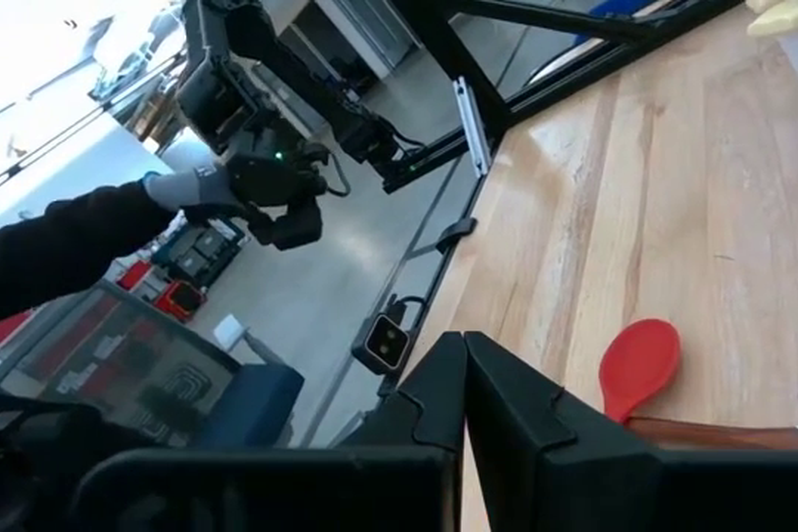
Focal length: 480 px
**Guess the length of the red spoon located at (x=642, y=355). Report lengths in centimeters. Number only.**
5.9

